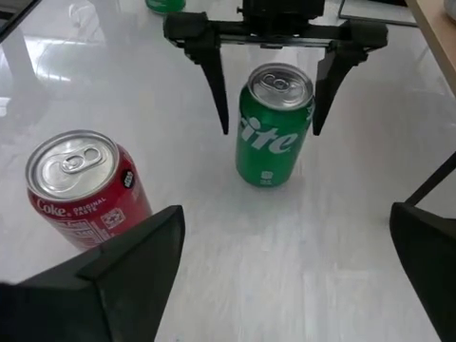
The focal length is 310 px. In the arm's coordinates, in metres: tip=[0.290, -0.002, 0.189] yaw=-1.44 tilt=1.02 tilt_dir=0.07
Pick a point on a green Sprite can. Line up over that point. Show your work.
Green Sprite can: pixel (275, 123)
Going straight down, the gripper lands at: (246, 332)
Offset right in the picture ~ 0.011 m
Offset up in the picture ~ 0.135 m
Picture right, in the arm's axes = (cos(yaw), sin(yaw)) = (cos(-1.44), sin(-1.44)) = (0.130, -0.991)
Picture up, in the arm's axes = (-sin(yaw), cos(yaw)) = (0.991, 0.130)
Move = offset right * picture right + offset up * picture up = 0.011 * (0.130, -0.991) + 0.135 * (0.991, 0.130) = (0.135, 0.007) m
New position = tip + move = (0.290, -0.002) + (0.135, 0.007) = (0.425, 0.005) m
Distance to move = sqrt(0.135**2 + 0.007**2) = 0.135 m
Lined up already (within 0.02 m)? 0.135 >= 0.02, so no
